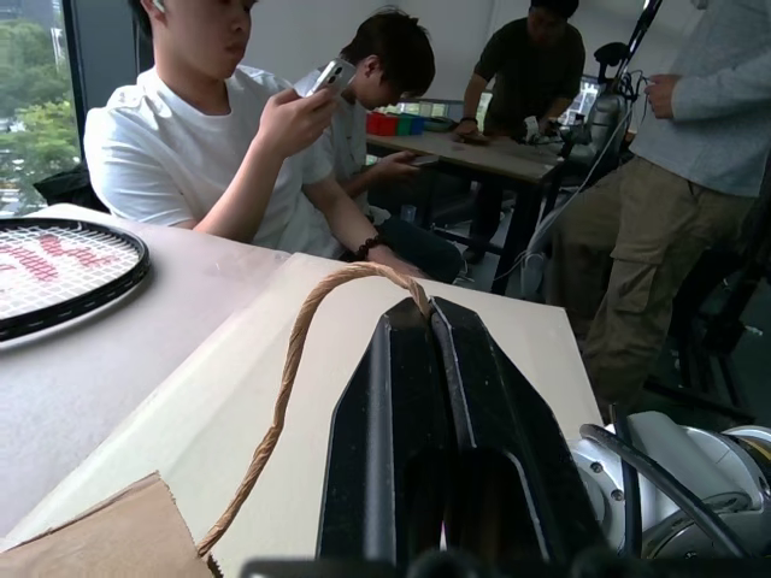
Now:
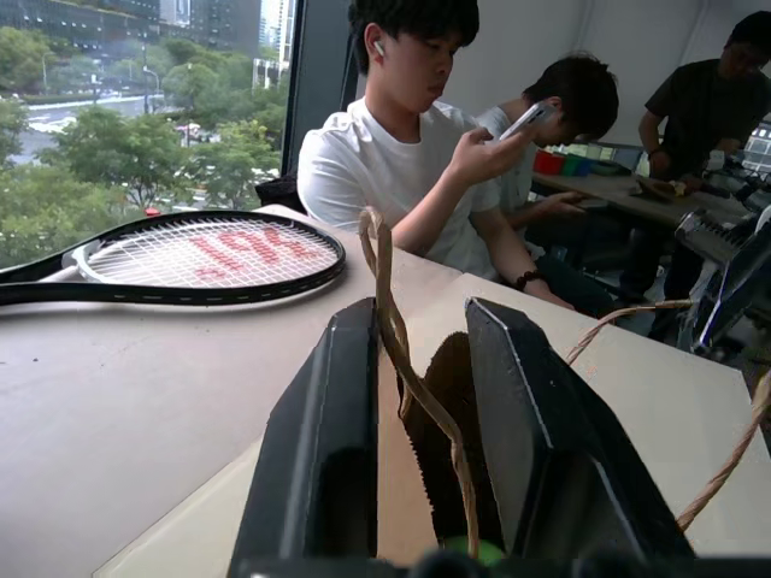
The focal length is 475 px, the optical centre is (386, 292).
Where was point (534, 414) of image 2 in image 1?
on the gripper
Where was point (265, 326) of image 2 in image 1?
[29, 365]
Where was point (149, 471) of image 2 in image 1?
out of view
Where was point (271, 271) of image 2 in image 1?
[46, 291]
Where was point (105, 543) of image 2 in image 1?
out of view
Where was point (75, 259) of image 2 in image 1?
out of view
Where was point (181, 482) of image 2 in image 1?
out of view
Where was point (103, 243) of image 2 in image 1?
out of view
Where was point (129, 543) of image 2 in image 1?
out of view
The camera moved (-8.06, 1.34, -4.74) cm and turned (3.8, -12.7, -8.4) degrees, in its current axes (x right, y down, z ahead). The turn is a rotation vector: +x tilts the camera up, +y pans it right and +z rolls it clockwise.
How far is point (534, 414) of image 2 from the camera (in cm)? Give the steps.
Same point in image 1: it moves with the camera, so can't triangulate
Depth by eye ~ 6.5 cm
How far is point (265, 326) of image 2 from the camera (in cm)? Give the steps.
Same point in image 1: (29, 365)
Lens distortion: too large to triangulate
Depth by eye ~ 45.2 cm
